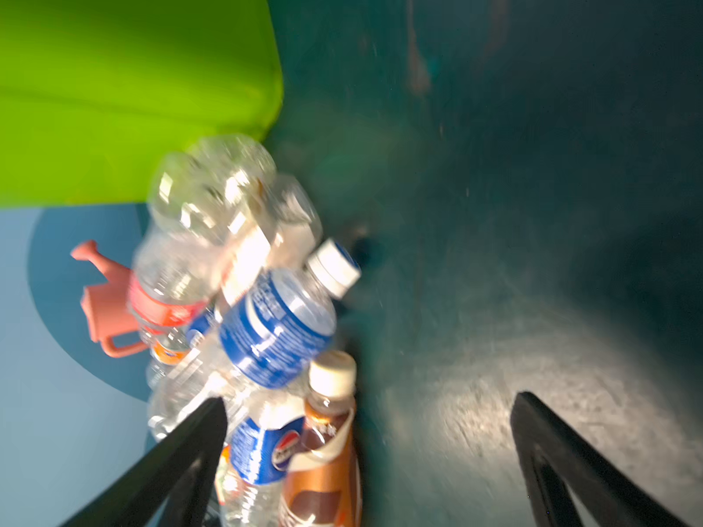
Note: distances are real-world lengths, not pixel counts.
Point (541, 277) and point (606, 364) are 37mm apart.
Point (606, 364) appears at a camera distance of 115mm.
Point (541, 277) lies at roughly 127mm from the camera.
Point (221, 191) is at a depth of 165mm.
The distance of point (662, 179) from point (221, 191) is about 192mm.
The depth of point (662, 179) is 96mm.
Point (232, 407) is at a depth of 196mm.
